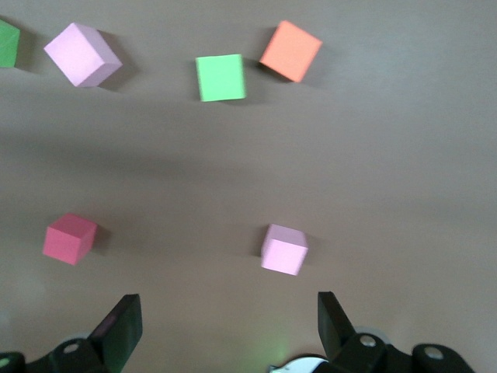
Q: Looking at the gripper, is the green block at pixel 220,77 off to its left or its right? Tell me briefly.
A: Easy: left.
Q: pointing at the orange block at pixel 290,50: required horizontal and vertical move
Tell me briefly.
A: Needs 67 millimeters right and 215 millimeters up to point at the orange block at pixel 290,50.
Q: In the end effector frame, what up/down move lines me up with the green block at pixel 220,77? Tell me briefly.
A: A correction of 183 millimeters up.
Q: From this vantage point, how far off is the orange block at pixel 290,50? Tell me briefly.
A: 404 millimeters.
